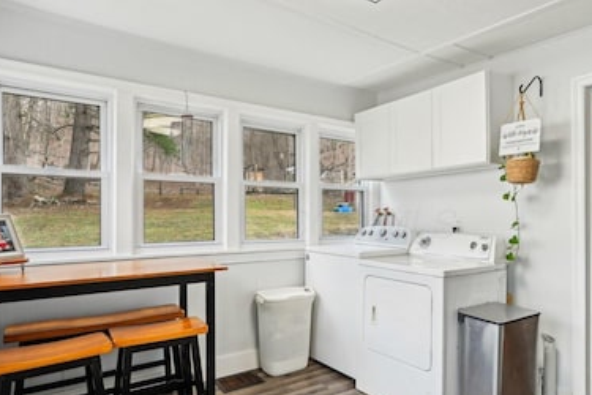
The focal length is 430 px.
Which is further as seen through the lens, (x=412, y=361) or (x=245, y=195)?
(x=245, y=195)

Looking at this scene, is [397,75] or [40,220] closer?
[40,220]

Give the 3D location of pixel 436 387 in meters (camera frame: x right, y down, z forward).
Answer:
(0.83, 1.11, 2.38)

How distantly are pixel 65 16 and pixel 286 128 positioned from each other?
170 centimetres

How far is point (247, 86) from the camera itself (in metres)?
3.58

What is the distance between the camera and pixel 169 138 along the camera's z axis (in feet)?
11.2

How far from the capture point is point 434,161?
122 inches

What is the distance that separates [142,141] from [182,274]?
1216 millimetres

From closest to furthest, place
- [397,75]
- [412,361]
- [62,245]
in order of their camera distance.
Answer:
[412,361]
[62,245]
[397,75]

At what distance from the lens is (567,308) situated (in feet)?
8.21

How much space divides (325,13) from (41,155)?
1.99 meters

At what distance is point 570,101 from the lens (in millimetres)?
2563

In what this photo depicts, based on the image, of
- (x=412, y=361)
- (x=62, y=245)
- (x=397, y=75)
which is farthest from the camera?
(x=397, y=75)

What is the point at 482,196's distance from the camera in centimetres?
307

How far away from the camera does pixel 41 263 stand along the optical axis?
9.31ft

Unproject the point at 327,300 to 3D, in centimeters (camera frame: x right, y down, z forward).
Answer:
(27, 85, 346)

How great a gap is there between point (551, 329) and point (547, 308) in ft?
0.44

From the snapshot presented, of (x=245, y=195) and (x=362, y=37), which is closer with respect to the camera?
(x=362, y=37)

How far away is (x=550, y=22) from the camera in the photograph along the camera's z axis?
2.49 meters

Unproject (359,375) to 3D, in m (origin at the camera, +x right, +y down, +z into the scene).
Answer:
(0.47, 1.28, 3.01)

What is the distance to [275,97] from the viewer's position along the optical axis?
146 inches

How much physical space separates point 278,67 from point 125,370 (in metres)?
2.44

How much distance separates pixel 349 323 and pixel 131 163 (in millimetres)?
1911
